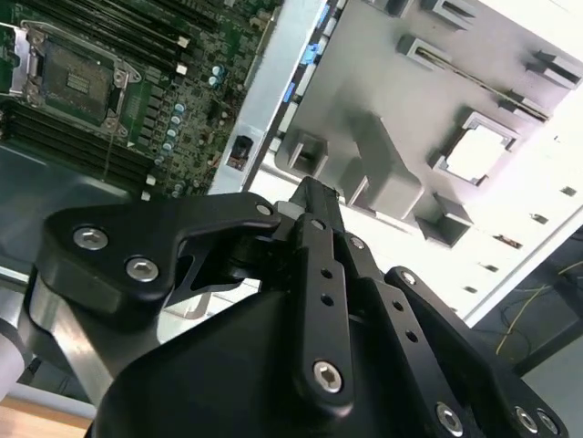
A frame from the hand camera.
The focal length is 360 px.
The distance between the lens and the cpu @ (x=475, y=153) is 34 cm.
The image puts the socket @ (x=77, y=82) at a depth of 32 cm.
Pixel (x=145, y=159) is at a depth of 36 cm.
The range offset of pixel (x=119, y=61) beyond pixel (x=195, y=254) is 21 cm.
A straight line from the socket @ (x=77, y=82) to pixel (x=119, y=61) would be 5 cm long.
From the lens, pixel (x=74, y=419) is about 108 cm away.
